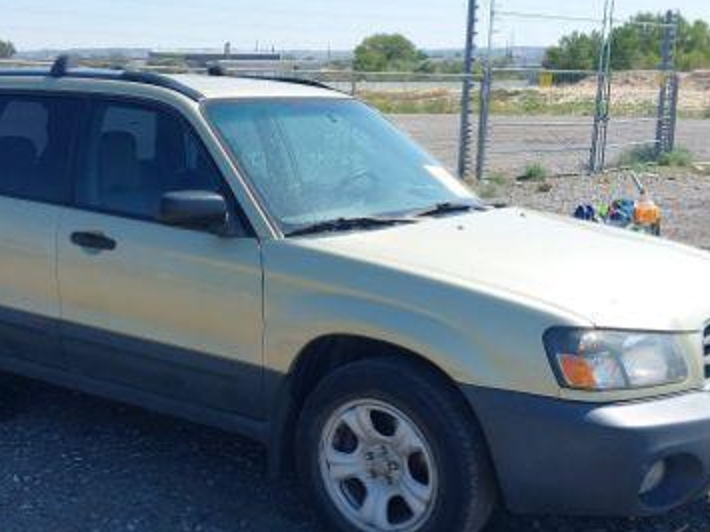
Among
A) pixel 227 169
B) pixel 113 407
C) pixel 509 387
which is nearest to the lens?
pixel 509 387

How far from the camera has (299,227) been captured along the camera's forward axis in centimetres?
457

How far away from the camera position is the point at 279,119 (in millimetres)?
5165

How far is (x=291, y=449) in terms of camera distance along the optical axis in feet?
15.2

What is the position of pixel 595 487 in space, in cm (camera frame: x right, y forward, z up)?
(81, 387, -75)

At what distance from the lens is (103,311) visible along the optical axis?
497 centimetres

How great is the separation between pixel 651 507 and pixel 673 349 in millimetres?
560

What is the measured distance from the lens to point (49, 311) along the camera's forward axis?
5194mm

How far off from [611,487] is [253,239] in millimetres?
1660

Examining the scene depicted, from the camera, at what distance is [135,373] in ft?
16.1

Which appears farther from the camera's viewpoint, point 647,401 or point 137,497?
point 137,497

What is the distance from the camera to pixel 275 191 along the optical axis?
471cm

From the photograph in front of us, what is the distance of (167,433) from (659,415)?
8.72ft

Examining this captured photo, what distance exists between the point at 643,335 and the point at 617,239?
1081 mm

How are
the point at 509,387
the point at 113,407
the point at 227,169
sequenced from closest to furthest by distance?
the point at 509,387, the point at 227,169, the point at 113,407

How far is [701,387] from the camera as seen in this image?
415cm

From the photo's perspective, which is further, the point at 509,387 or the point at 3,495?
the point at 3,495

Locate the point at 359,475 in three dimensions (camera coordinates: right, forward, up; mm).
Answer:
(14, 4336, -802)

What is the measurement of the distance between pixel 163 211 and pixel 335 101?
1.51 meters

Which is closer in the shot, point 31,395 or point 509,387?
point 509,387

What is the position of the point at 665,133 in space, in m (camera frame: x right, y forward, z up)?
(5.69, 21.35, 2.45)

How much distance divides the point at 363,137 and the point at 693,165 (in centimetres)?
1647

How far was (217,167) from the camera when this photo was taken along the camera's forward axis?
4.70 meters
